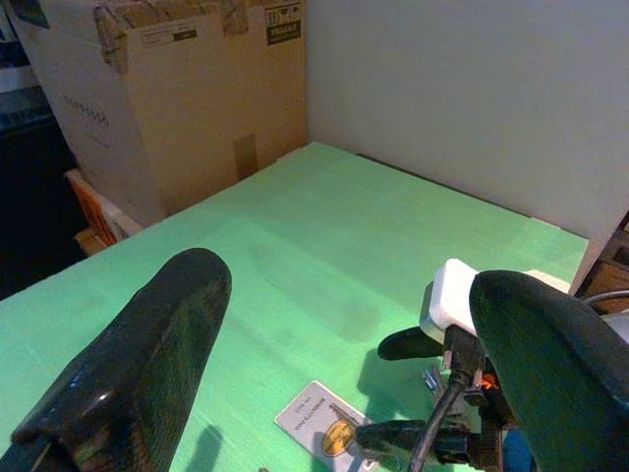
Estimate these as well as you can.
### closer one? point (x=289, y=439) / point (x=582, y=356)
point (x=582, y=356)

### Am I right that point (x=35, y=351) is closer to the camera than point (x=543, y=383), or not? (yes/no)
no

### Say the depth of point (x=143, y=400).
around 0.061 metres

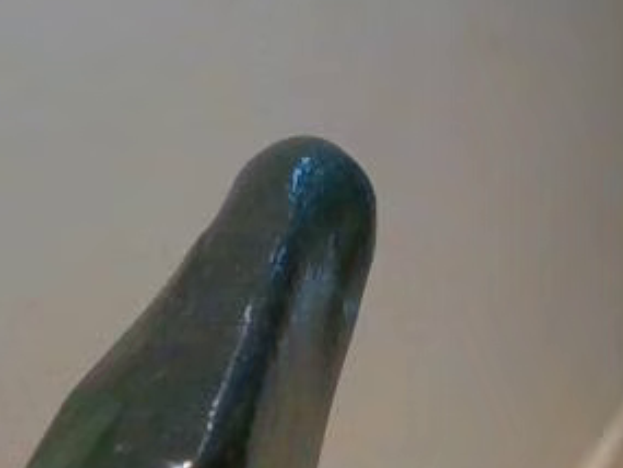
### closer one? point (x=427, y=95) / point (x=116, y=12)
point (x=116, y=12)

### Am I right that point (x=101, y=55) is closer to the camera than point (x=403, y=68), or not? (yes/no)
yes

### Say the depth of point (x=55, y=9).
around 0.275 metres

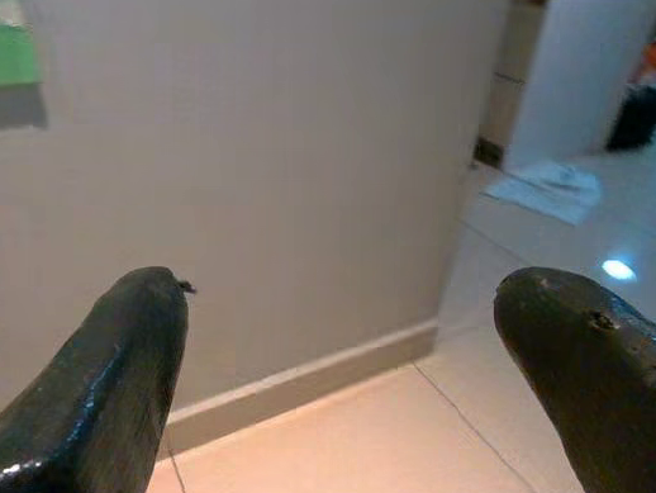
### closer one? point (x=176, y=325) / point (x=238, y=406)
point (x=176, y=325)

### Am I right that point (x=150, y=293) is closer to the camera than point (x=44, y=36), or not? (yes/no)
yes

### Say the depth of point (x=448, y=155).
around 0.912 metres

